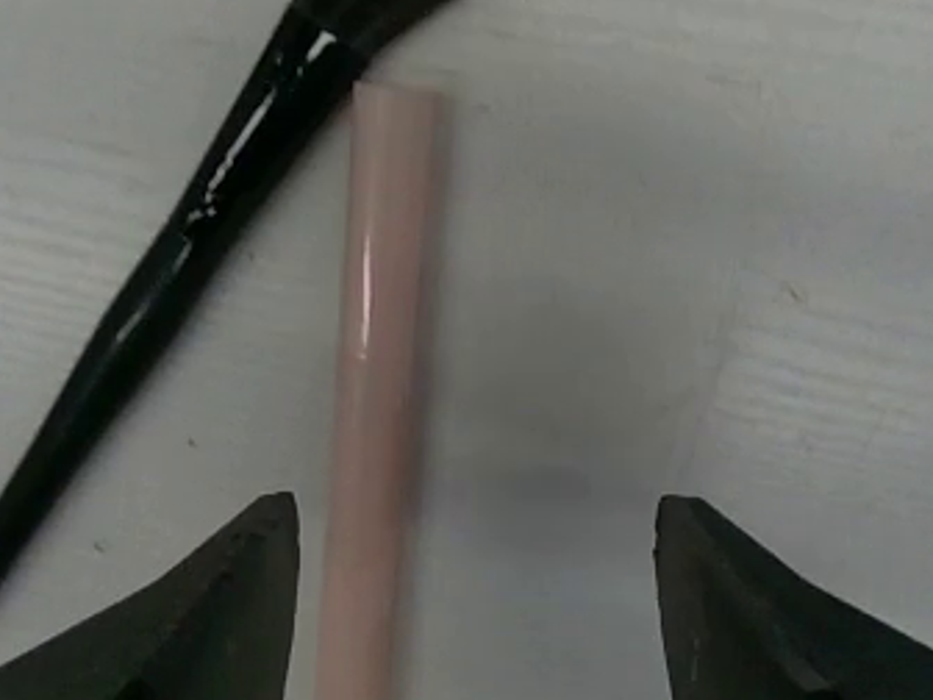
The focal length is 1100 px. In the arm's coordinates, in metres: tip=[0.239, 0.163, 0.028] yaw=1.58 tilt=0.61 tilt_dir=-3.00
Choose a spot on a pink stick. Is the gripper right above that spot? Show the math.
Pink stick: pixel (370, 404)
Where the gripper would land: (493, 434)
Error right in the picture ≈ -0.020 m
Error up in the picture ≈ 0.007 m
Picture right, in the arm's axes = (cos(yaw), sin(yaw)) = (cos(1.58), sin(1.58)) = (-0.009, 1.000)
Picture up, in the arm's axes = (-sin(yaw), cos(yaw)) = (-1.000, -0.009)
Move = error right × picture right + error up × picture up = -0.020 × (-0.009, 1.000) + 0.007 × (-1.000, -0.009) = (-0.007, -0.020) m
New position = tip + move = (0.239, 0.163) + (-0.007, -0.020) = (0.232, 0.143) m
Length of the move = √((-0.007)² + (-0.020)²) = 0.021 m
Lined up (within 0.02 m)? 0.021 ≥ 0.02, so no
